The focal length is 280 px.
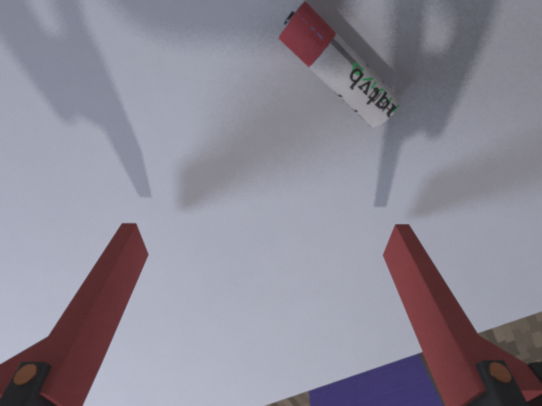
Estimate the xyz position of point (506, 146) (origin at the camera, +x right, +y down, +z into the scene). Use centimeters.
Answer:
(10.5, -2.5, 12.4)

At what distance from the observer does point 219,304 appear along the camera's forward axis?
16.9cm

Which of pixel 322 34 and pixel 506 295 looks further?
pixel 506 295

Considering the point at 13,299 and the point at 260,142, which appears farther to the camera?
the point at 13,299

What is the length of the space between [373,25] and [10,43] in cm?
14.0

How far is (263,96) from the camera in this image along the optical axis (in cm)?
11.6

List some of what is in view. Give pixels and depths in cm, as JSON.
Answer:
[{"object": "battery", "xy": [338, 65], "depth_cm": 9.8}]

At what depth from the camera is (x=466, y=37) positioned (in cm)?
10.6

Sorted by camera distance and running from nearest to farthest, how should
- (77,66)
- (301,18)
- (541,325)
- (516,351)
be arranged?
(301,18), (77,66), (541,325), (516,351)

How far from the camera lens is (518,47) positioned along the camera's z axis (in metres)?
0.107

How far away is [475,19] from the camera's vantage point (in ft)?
0.339

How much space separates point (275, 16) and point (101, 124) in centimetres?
8.6

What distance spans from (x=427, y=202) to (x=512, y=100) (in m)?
0.053

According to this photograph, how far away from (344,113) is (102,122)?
0.105 metres

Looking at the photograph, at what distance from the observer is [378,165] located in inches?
5.07

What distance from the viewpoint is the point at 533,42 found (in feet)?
0.349

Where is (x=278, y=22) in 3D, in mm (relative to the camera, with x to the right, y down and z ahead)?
(3, -68, 105)

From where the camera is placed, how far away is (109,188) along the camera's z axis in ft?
0.447
